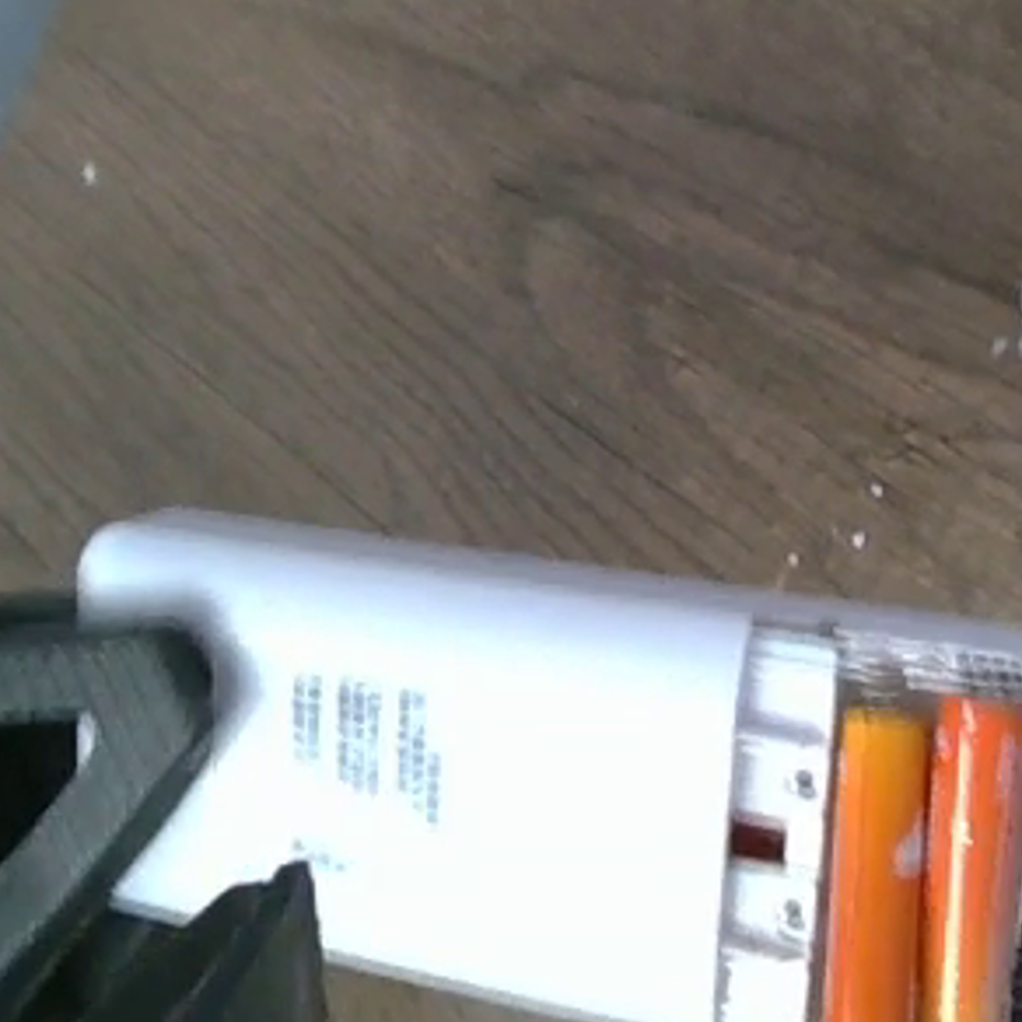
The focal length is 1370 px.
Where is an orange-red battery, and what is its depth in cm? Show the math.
Location: (873, 911)
Opposite edges: (827, 904), (921, 909)
Apparent size = √((921 − 827)² + (909 − 904)²) = 94 px
Real size ≈ 1.1 cm
Depth = focal length × real size / apparent size = 1370 × 1.1 / 94 = 16.0 cm
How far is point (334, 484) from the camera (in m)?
0.387
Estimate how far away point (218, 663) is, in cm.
17.3
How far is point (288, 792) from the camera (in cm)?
17.2
